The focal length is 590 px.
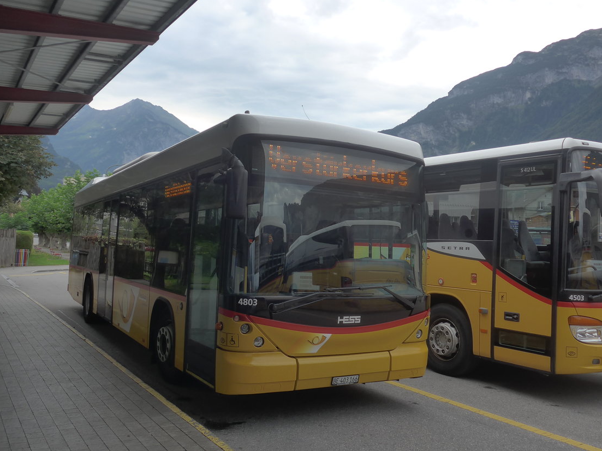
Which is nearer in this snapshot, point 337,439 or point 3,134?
point 337,439

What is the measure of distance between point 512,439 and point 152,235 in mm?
5085

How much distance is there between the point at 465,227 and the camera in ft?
26.6

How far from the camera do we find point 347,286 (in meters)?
5.92

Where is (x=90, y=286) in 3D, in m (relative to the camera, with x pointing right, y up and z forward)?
(-4.25, -1.22, 11.89)

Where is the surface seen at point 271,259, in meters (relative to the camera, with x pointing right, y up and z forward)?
(-0.28, -0.33, 5.56)

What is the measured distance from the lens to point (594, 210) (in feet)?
22.4

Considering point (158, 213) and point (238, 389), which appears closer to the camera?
point (238, 389)

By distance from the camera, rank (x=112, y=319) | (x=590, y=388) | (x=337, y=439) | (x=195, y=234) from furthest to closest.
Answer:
(x=112, y=319) > (x=590, y=388) > (x=195, y=234) > (x=337, y=439)

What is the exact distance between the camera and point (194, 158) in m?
6.80

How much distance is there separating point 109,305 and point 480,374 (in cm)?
616

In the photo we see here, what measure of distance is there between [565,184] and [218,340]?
4292mm

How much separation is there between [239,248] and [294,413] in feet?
6.54

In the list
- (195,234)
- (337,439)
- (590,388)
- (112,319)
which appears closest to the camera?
(337,439)

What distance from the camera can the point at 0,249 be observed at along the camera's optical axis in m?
34.4

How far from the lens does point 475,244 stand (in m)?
7.89

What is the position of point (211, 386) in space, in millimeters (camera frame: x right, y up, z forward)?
(-885, -1597, 5811)

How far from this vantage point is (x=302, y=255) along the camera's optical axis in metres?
5.68

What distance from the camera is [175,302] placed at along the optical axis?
6877mm

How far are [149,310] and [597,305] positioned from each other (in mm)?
5536

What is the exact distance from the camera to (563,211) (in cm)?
677

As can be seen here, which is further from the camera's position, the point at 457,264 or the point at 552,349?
the point at 457,264

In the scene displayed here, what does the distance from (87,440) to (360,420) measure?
2.63 meters
